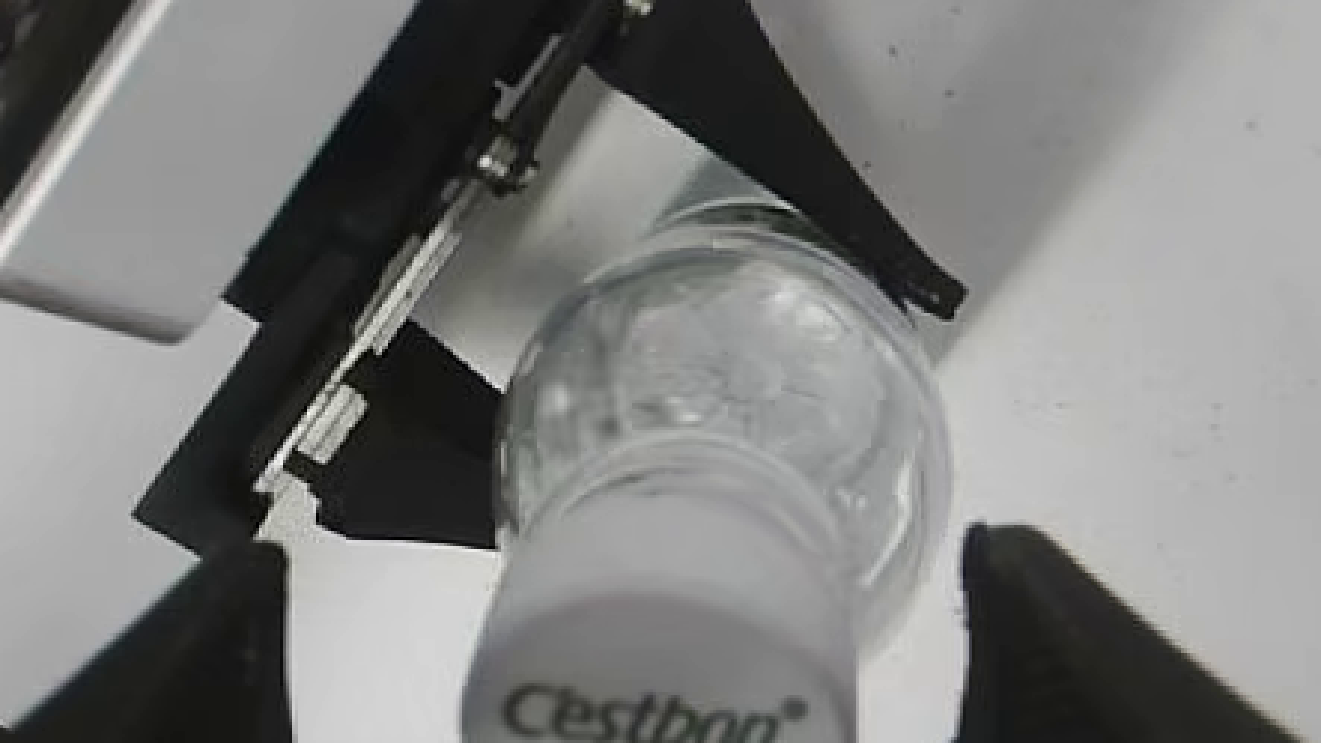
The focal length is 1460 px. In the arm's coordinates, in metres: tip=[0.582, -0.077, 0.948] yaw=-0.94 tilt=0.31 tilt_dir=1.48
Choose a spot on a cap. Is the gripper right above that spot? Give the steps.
Cap: pixel (654, 729)
Spot straight below the gripper: (625, 651)
Error right in the image ≈ 0.004 m
Error up in the image ≈ -0.002 m
Image right, in the arm's axes = (cos(yaw), sin(yaw)) = (cos(-0.94), sin(-0.94)) = (0.590, -0.808)
Image up, in the arm's axes = (-sin(yaw), cos(yaw)) = (0.808, 0.590)
Move = error right × image right + error up × image up = 0.004 × (0.590, -0.808) + (-0.002) × (0.808, 0.590) = (0.001, -0.004) m
New position = tip + move = (0.582, -0.077) + (0.001, -0.004) = (0.583, -0.081) m
Length of the move = √(0.001² + (-0.004)²) = 0.004 m
Lined up (within 0.02 m)? 0.004 < 0.02, so yes
